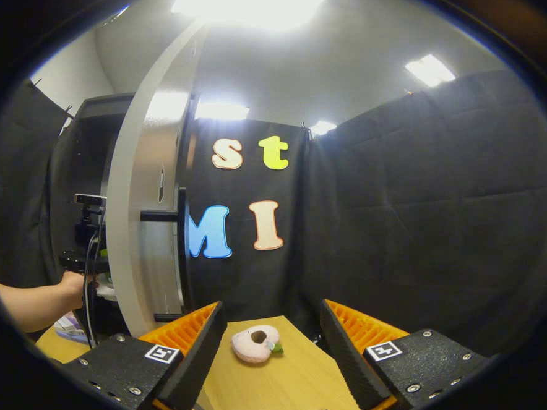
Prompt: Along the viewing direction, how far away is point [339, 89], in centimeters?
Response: 175.5 cm

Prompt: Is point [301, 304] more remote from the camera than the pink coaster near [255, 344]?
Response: Yes

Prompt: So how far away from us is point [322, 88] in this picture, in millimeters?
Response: 1733 mm

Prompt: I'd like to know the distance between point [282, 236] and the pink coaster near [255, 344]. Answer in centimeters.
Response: 63.8 cm

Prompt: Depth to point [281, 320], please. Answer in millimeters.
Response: 772 mm

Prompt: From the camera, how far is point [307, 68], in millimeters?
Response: 1523 mm

